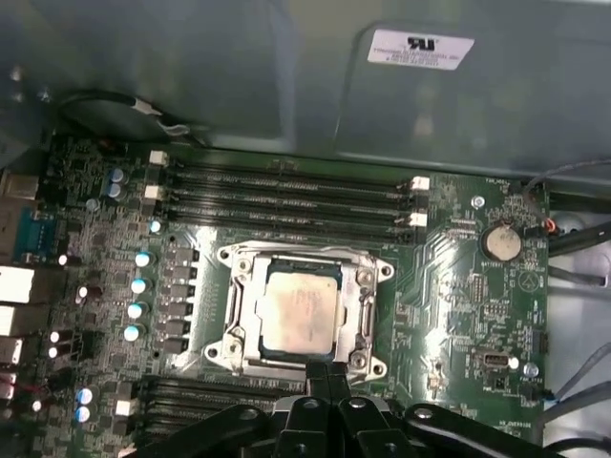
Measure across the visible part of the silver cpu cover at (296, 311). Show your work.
Real size ~ 8.3 cm
Edges: (227, 306), (373, 317)
Apparent size = sqrt((373 - 227)**2 + (317 - 306)**2) = 146 px
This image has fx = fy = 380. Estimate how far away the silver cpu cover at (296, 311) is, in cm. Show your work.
Distance = focal length * real size / apparent size = 380 * 8.3 / 146 = 21.6 cm
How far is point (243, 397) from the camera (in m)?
0.21
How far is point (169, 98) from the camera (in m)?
0.18
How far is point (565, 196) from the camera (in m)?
0.24
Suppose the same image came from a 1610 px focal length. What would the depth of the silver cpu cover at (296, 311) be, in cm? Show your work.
Distance = focal length * real size / apparent size = 1610 * 8.3 / 146 = 91.5 cm
